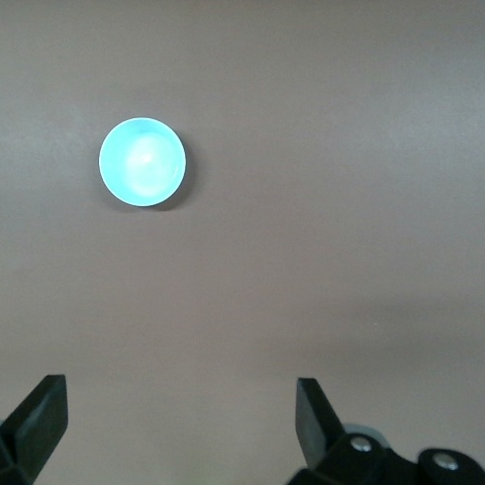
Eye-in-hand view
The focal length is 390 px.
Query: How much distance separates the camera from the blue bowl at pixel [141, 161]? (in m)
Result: About 0.571 meters.
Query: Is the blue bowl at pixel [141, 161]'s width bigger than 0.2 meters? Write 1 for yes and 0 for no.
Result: 0
